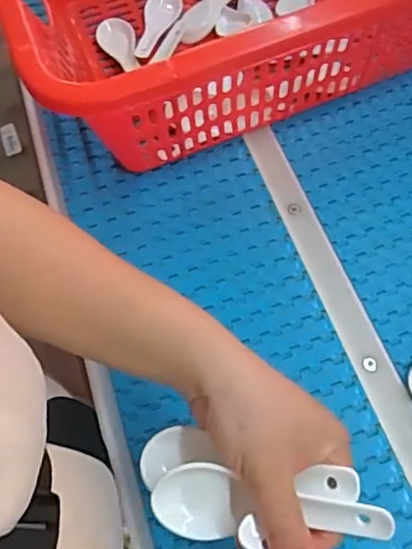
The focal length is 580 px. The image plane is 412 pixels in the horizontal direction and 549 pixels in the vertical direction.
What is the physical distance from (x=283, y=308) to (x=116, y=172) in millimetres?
214

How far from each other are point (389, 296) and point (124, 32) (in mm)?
420

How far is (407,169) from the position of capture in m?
0.555

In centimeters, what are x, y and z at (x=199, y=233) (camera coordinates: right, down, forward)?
(-0.6, -4.0, 55.0)

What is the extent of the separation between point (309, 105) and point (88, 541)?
43.9 centimetres

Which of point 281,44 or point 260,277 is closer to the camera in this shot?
point 281,44

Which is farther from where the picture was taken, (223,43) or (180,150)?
(180,150)

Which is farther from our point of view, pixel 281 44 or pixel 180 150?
pixel 180 150

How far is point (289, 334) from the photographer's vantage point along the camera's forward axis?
1.660 ft

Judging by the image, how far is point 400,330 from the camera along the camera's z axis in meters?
0.499

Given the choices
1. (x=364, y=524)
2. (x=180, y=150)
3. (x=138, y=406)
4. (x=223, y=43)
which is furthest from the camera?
(x=180, y=150)

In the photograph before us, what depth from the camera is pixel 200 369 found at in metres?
0.331

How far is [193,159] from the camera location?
576 millimetres

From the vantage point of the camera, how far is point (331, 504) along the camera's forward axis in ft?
1.023

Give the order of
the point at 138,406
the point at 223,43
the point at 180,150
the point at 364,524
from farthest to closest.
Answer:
the point at 180,150, the point at 138,406, the point at 223,43, the point at 364,524

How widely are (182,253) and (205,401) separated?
23.3 centimetres

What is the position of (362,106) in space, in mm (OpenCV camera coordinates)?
(165, -176, 589)

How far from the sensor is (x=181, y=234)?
55.3 centimetres

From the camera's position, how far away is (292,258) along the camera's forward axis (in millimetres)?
530

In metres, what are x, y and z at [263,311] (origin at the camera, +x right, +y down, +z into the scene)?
(0.050, 0.029, 0.516)

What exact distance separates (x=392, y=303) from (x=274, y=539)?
0.863ft

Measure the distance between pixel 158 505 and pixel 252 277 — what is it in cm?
23.4

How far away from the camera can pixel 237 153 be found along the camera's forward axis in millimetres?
579
